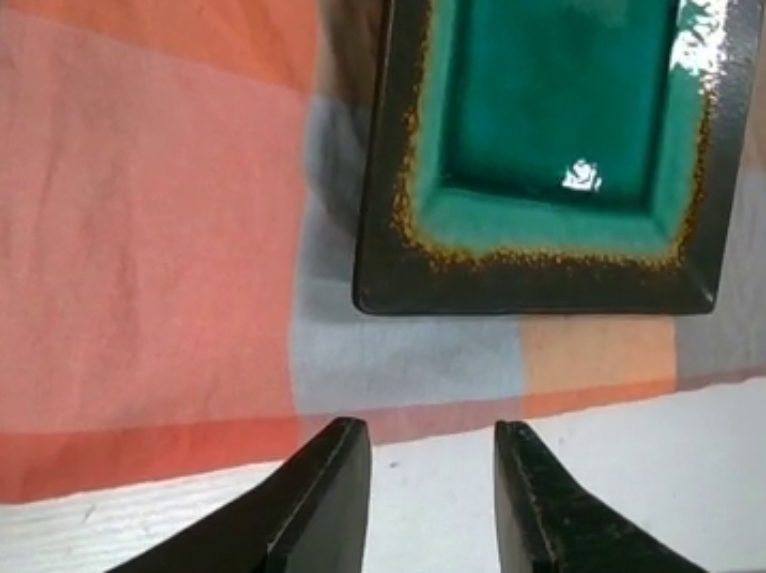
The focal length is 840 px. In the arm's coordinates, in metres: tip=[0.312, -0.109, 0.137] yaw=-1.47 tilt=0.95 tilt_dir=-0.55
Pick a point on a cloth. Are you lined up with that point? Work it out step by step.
Cloth: at (142, 319)
Spot straight below the gripper: (167, 341)
Offset right in the image ≈ -0.007 m
Offset up in the image ≈ 0.008 m
Image right, in the arm's axes = (cos(yaw), sin(yaw)) = (cos(-1.47), sin(-1.47)) = (0.101, -0.995)
Image up, in the arm's axes = (-sin(yaw), cos(yaw)) = (0.995, 0.101)
Move = offset right · image right + offset up · image up = -0.007 · (0.101, -0.995) + 0.008 · (0.995, 0.101) = (0.007, 0.008) m
Target = tip + move = (0.312, -0.109) + (0.007, 0.008) = (0.319, -0.101) m
Distance to move = √(0.007² + 0.008²) = 0.011 m
Lined up (within 0.02 m)? 0.011 < 0.02, so yes
